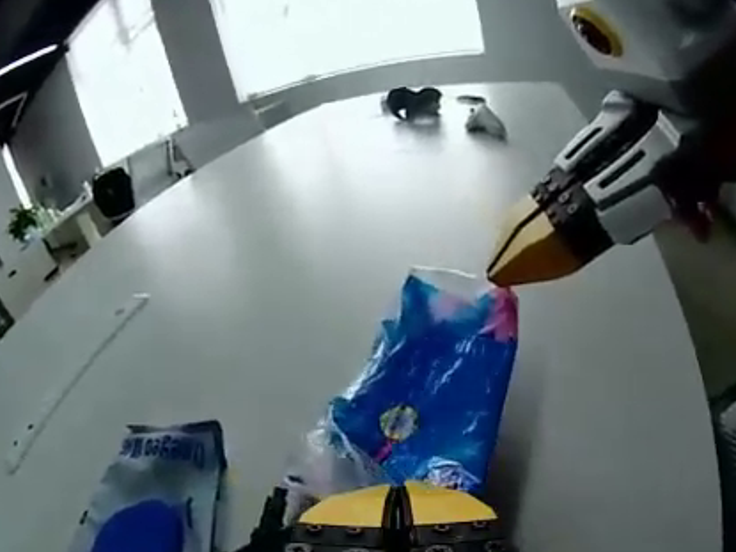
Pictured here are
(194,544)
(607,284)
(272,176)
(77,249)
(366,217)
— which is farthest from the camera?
(77,249)

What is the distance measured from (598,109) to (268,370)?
85.15 inches

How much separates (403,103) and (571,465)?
0.962 meters

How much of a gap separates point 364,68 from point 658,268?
86.63 inches

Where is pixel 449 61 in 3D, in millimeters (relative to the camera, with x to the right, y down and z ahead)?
(438, -1235, 1851)

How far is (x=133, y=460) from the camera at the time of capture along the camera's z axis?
19.7 cm

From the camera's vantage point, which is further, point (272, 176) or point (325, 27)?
point (325, 27)

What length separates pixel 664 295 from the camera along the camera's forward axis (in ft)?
0.749

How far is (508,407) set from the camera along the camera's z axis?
0.193 meters

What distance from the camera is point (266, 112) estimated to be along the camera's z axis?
87.39 inches

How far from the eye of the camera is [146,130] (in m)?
2.951

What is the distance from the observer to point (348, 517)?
3.22 inches

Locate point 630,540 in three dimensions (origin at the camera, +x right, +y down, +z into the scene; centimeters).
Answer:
(12.2, 11.7, 10.8)

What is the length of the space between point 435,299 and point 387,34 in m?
2.230

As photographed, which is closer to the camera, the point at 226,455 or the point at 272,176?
the point at 226,455

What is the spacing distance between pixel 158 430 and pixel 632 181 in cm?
29.9

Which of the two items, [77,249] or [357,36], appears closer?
[357,36]

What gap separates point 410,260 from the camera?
345 mm

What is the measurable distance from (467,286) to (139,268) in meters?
0.542

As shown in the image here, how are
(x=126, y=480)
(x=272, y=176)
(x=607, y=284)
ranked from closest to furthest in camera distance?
(x=126, y=480) < (x=607, y=284) < (x=272, y=176)

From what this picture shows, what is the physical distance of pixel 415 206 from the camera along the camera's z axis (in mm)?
443

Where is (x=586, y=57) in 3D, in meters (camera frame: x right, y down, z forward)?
(1.119, -1.216, 1.508)

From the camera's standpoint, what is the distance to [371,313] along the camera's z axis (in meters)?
0.293
